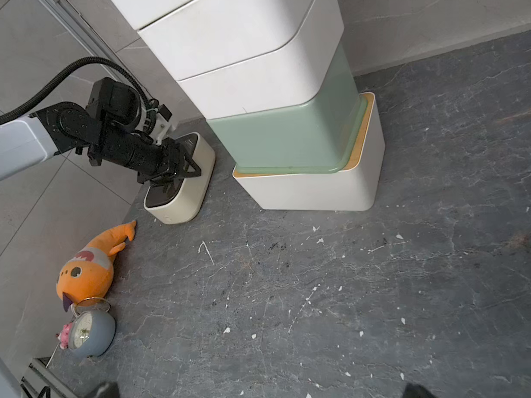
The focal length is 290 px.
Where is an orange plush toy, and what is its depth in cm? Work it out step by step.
Pixel: (85, 277)
Edge pixels: (84, 248), (112, 279)
Size in the image = √((112 − 84)² + (279 − 248)²) = 42 px
True size ≈ 9.0 cm
Distance = focal length × true size ÷ size in the image = 290 × 9.0 ÷ 42 = 62.1 cm
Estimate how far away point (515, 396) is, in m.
0.268
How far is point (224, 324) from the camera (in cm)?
46.5
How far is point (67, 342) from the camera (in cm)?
57.9
